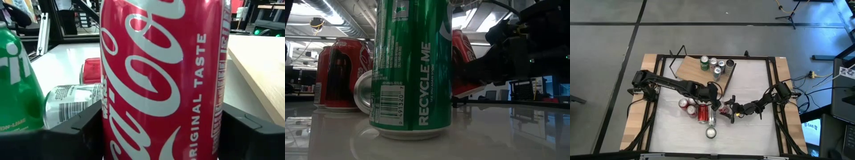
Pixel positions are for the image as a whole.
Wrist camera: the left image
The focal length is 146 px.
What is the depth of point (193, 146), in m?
0.061
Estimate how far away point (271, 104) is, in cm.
15.2
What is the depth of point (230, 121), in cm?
7.2
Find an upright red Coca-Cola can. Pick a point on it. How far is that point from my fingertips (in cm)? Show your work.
Where the fingertips would meet: pixel (155, 105), depth: about 10.9 cm
Upright red Coca-Cola can: pixel (162, 80), depth: about 5.5 cm
Ahead = object depth - fingertip depth = 5.5 - 10.9 = -5.4 cm
Right of the fingertips: about -0.3 cm
Down from the fingertips: about -1.9 cm
Distance = sqrt(ahead^2 + right^2 + down^2) = sqrt((-5.4)^2 + (-0.3)^2 + (-1.9)^2) = 5.7 cm
